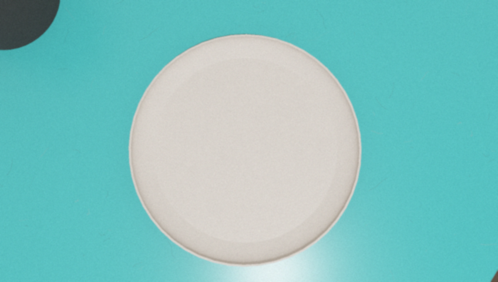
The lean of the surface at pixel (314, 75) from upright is 64 deg.
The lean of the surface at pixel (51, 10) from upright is 5 deg.
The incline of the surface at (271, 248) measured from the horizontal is 25 deg.
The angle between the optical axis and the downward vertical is 4 deg.
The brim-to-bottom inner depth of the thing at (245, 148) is 12 mm.
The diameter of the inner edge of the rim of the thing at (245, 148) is 187 mm.
